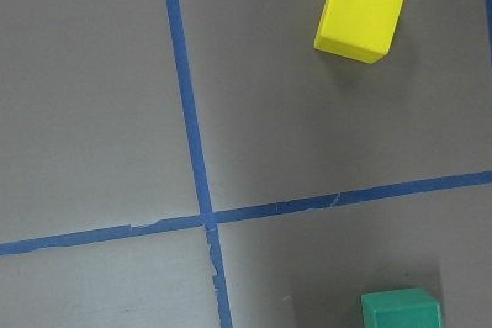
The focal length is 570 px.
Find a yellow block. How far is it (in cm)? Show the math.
Position in the image: (363, 4)
Opposite edges: (324, 6), (395, 25)
Size in pixels = √((395 - 324)² + (25 - 6)²) = 73 px
Physical size ≈ 5.1 cm
Depth = focal length · physical size / size in pixels = 570 · 5.1 / 73 = 39.8 cm
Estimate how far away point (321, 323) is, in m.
0.47
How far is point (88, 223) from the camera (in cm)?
45.6
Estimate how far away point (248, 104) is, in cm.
44.6
